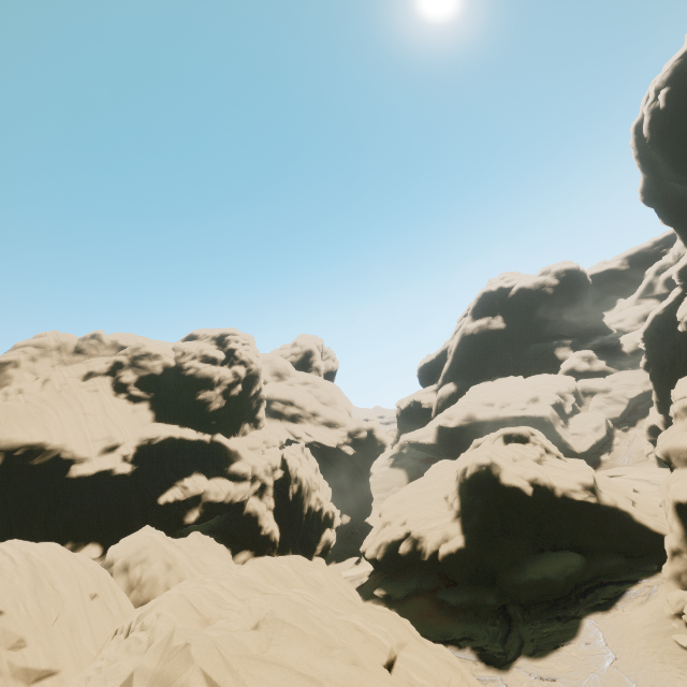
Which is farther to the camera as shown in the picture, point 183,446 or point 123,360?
point 123,360

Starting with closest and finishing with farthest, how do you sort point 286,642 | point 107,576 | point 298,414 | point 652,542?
point 286,642, point 107,576, point 652,542, point 298,414

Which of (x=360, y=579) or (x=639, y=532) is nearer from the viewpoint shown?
(x=639, y=532)

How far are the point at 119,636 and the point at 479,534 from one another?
28.2 m

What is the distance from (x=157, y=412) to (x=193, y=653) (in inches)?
1767

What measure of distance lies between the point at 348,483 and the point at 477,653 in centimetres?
3903

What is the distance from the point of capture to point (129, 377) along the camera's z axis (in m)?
44.6

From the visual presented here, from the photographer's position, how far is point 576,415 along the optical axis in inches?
2512

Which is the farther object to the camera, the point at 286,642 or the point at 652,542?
the point at 652,542

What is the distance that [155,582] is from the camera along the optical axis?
22172 mm

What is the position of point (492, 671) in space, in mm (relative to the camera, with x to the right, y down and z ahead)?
(9806, 21630, 22656)

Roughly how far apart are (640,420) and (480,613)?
54.1 metres

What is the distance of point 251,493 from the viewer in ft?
130

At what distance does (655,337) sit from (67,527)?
71.7m

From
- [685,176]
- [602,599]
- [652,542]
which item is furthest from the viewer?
[685,176]

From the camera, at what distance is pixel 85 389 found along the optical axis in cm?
4081

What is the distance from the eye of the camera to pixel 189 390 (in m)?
45.3

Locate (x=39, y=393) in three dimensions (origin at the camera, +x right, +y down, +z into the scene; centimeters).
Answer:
(-3350, 549, 3781)

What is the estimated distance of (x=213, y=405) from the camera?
146 ft

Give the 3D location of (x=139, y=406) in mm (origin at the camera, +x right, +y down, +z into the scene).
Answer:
(-25636, 7872, 43062)

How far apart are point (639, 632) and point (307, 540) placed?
33738 millimetres

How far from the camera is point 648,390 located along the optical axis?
65688 millimetres

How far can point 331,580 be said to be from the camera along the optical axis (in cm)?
2386
